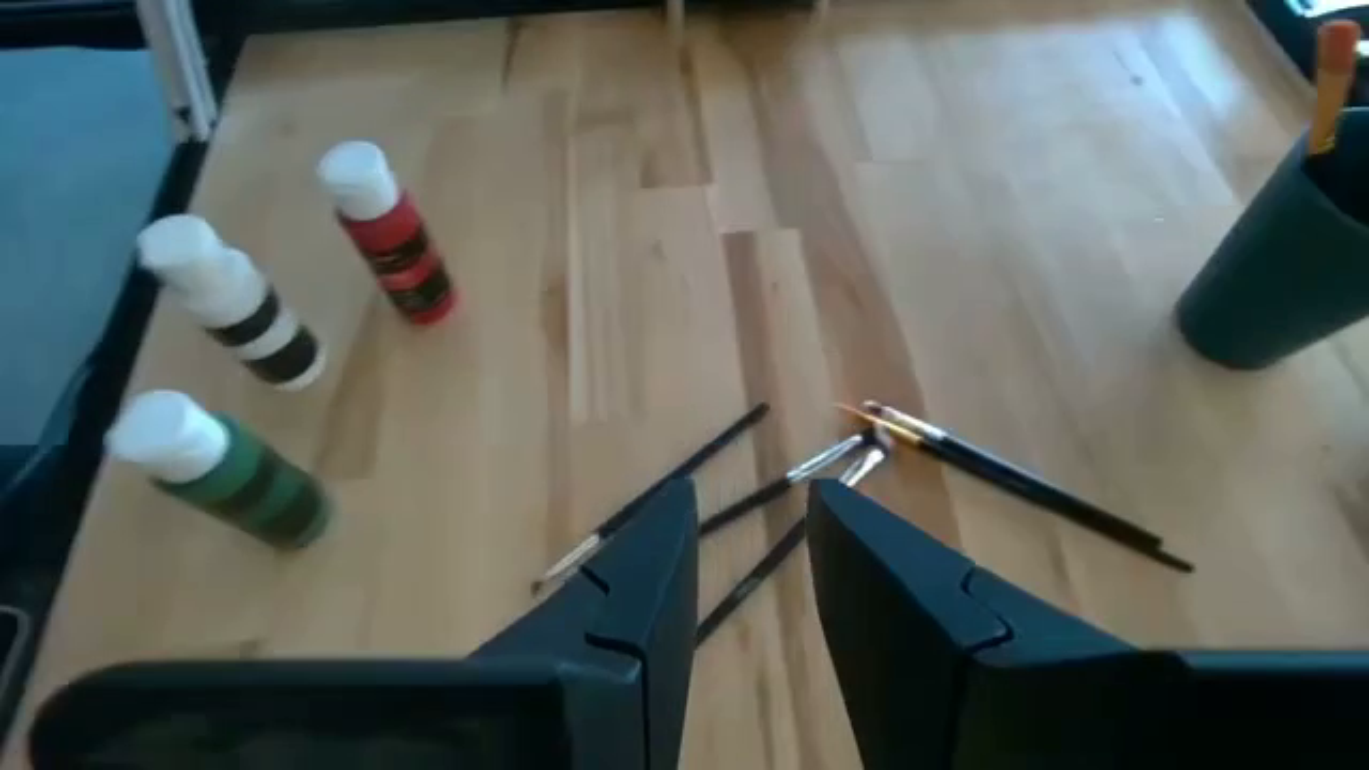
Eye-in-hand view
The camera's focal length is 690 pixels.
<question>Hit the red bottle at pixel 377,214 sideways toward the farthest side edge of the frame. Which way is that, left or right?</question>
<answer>Right.</answer>
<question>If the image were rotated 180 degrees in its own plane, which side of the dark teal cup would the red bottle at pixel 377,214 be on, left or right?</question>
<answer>Right.</answer>
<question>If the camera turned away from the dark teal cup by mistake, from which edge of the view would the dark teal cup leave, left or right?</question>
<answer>Right.</answer>
